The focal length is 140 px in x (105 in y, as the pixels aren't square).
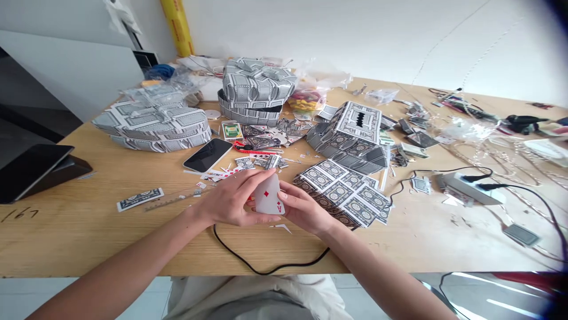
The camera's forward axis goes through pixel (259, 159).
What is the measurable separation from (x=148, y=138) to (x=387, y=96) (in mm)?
1067

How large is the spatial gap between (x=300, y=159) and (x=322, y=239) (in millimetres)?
269

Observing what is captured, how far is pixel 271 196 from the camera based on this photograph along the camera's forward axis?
9.60 inches

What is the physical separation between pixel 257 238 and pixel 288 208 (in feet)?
0.360

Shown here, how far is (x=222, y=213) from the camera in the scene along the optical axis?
230 mm

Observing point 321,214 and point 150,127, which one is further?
point 150,127

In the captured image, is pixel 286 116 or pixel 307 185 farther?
pixel 286 116

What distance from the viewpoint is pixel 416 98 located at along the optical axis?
872 millimetres

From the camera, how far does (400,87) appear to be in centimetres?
94.9

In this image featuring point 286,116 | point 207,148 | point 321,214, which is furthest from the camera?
point 286,116

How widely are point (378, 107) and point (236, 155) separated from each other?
846 millimetres

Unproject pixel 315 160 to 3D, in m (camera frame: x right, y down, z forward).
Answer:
(0.178, 0.006, 0.442)

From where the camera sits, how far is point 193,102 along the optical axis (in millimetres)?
514

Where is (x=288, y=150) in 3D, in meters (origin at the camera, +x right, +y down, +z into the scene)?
(0.098, -0.040, 0.462)

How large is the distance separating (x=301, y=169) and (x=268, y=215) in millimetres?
228

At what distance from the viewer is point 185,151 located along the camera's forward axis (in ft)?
1.340

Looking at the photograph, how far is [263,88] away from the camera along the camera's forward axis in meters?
0.365

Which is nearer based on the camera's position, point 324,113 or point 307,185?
point 307,185

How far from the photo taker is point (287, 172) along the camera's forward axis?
1.305ft

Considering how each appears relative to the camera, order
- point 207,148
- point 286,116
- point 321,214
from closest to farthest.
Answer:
point 321,214, point 207,148, point 286,116

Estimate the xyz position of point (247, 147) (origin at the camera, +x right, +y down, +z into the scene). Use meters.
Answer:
(-0.034, -0.046, 0.412)

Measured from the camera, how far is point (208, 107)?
55.6 centimetres

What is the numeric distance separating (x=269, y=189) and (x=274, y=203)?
1.31 inches
